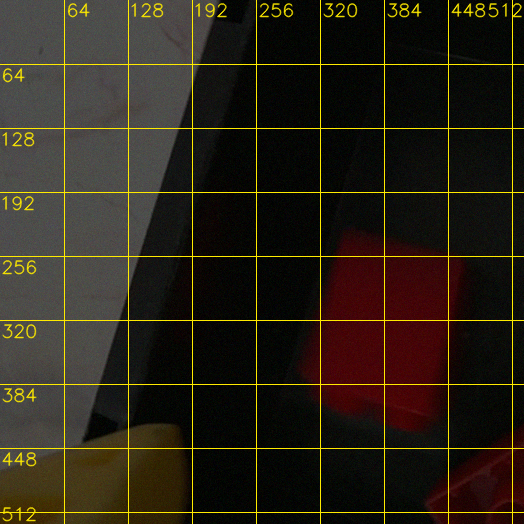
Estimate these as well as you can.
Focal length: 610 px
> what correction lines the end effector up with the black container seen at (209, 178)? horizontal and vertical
Left 29 mm / up 27 mm
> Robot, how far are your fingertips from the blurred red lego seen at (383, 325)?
51 mm
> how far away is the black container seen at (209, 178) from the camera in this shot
121 mm
